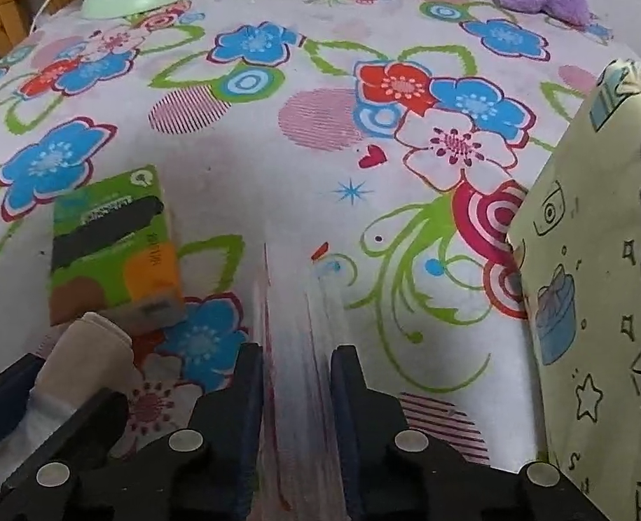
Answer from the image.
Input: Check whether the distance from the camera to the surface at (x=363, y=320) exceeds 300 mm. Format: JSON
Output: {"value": false}
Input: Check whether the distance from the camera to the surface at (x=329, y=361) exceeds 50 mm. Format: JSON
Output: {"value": true}
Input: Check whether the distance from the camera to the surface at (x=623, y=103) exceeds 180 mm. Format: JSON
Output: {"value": false}
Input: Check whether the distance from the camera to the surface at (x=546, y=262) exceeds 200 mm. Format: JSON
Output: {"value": false}
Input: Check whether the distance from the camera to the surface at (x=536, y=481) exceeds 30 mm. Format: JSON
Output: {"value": true}
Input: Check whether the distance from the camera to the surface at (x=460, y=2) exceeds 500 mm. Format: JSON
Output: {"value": false}
